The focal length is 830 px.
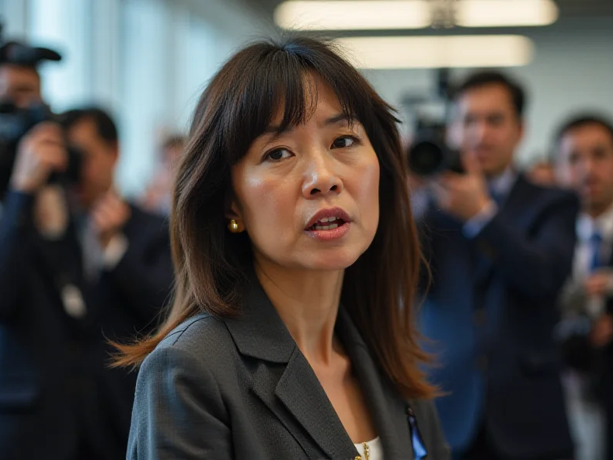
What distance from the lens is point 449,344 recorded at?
2640 mm

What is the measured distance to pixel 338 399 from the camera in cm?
142

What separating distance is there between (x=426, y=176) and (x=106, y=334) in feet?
3.61

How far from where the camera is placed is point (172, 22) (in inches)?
283

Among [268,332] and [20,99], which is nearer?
[268,332]

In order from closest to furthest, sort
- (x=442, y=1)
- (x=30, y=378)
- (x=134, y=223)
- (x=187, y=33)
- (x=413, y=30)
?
(x=30, y=378) → (x=134, y=223) → (x=442, y=1) → (x=187, y=33) → (x=413, y=30)

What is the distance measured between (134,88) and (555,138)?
144 inches

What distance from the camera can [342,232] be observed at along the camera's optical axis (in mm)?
1334

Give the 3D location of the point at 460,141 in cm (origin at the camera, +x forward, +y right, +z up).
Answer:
(297, 55, 32)

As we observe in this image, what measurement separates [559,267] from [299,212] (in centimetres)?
162

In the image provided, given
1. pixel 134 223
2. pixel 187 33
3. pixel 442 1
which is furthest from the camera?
pixel 187 33

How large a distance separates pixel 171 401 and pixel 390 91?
10133 mm

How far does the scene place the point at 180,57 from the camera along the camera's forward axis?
24.7ft

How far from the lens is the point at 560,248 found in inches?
108

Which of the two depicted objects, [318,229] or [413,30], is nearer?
[318,229]

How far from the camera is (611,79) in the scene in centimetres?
1090

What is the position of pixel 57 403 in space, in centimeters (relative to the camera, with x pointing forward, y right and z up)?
(239, -72, -50)

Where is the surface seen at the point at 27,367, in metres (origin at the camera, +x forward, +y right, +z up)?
(2.37, -0.79, -0.39)

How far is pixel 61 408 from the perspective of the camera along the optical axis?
2.40 metres

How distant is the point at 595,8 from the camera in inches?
388

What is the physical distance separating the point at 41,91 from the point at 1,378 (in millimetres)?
893

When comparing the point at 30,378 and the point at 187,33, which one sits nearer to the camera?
the point at 30,378

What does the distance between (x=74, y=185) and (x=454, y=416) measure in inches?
56.6
